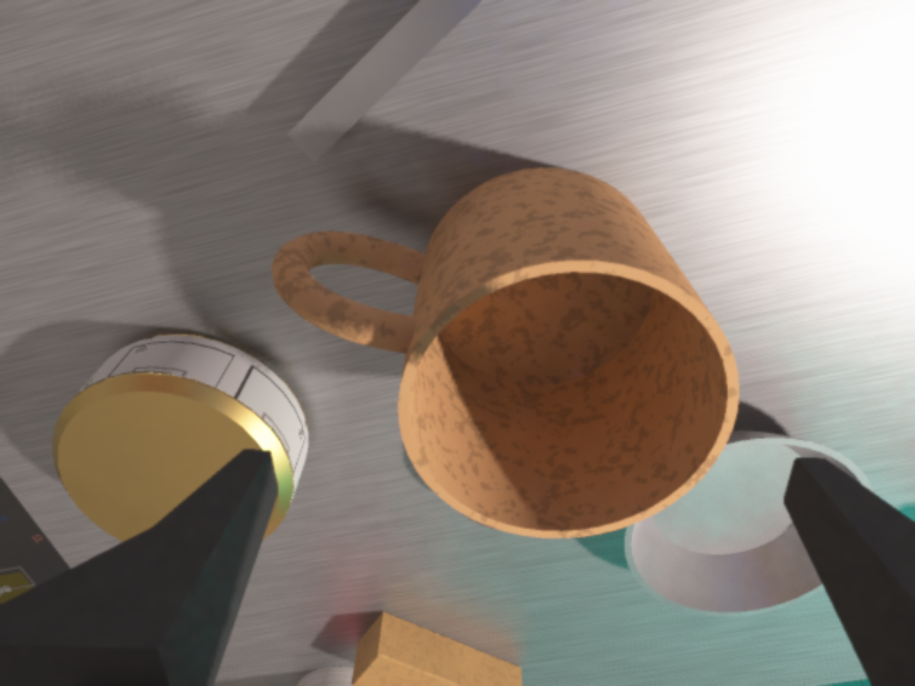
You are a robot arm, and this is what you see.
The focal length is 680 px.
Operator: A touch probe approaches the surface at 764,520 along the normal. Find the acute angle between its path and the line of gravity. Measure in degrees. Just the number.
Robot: 0
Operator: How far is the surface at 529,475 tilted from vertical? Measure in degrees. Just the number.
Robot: 1
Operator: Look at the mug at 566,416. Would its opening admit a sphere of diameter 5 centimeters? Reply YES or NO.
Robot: YES.
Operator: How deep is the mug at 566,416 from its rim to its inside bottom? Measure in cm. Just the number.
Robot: 7
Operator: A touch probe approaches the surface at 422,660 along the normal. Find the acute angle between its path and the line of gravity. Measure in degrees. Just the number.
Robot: 89
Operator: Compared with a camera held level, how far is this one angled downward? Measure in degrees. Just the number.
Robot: 60
